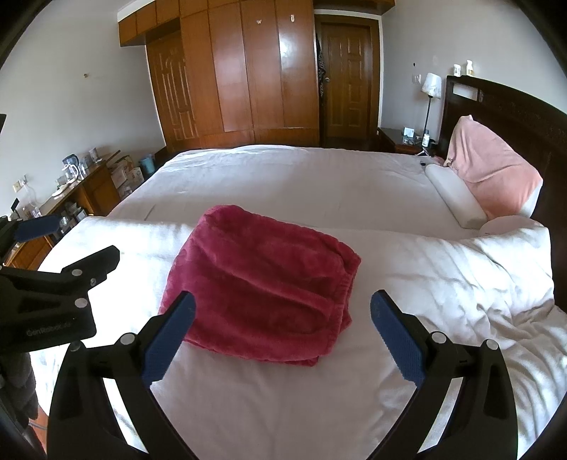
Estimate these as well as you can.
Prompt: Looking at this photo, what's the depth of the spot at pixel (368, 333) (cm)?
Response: 36.0 cm.

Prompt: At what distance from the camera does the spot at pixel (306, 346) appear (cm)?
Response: 32.8 cm.

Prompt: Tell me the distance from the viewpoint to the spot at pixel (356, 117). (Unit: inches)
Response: 120.2 in.

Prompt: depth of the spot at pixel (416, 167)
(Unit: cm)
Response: 119.4 cm.

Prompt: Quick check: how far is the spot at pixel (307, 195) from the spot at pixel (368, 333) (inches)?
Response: 28.9 in.

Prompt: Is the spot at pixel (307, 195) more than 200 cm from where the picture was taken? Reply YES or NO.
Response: NO.

